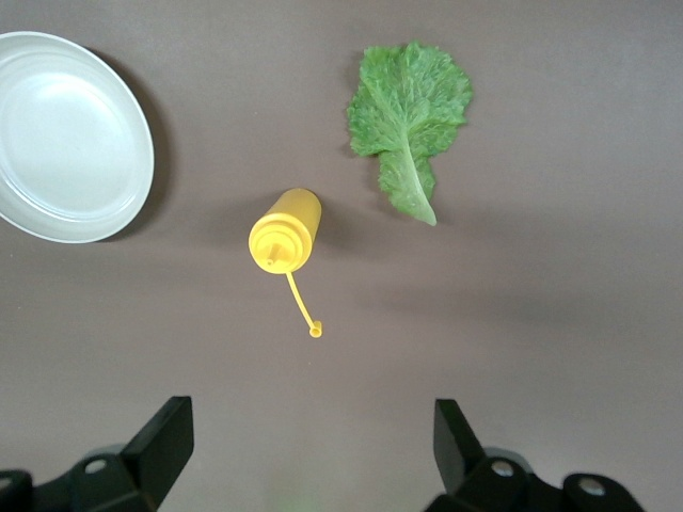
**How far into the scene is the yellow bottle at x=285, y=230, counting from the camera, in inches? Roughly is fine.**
approx. 12 in

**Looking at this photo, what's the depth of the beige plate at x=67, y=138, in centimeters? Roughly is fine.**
approx. 42 cm

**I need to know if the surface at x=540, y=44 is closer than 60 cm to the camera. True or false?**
true

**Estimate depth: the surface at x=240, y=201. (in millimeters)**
approx. 442 mm

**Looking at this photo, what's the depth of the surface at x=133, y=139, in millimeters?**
approx. 412 mm

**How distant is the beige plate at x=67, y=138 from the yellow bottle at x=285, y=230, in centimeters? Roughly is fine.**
approx. 28 cm

